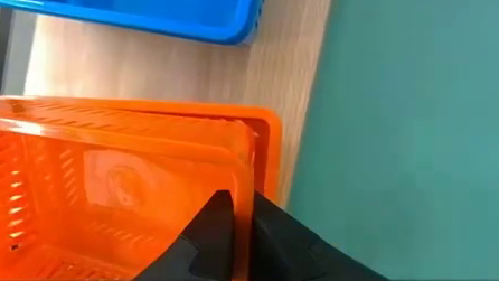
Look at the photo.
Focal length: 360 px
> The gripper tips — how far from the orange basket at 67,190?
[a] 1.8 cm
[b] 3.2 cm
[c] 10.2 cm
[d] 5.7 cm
c
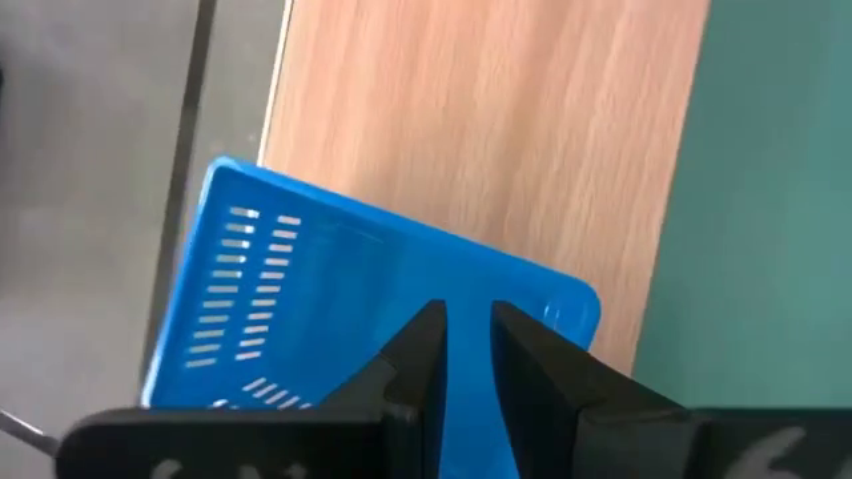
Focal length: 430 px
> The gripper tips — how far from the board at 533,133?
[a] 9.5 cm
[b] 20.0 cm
a
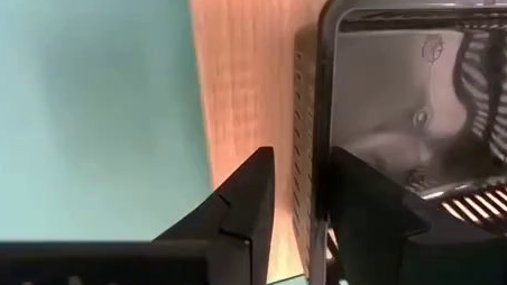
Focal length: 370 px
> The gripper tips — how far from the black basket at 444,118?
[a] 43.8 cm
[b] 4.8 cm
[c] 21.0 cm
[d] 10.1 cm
d
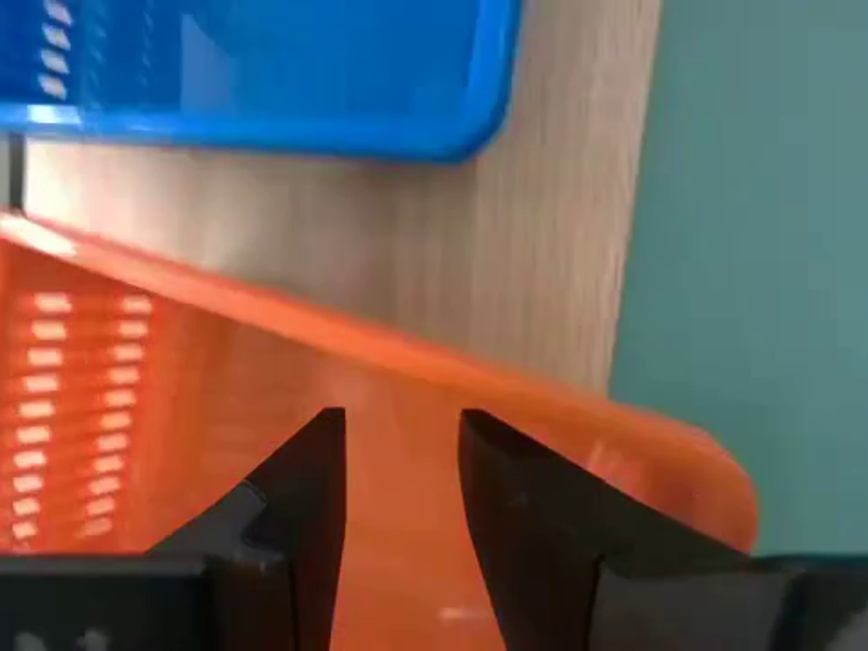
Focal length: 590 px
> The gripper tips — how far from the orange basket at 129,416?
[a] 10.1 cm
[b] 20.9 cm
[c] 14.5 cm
a
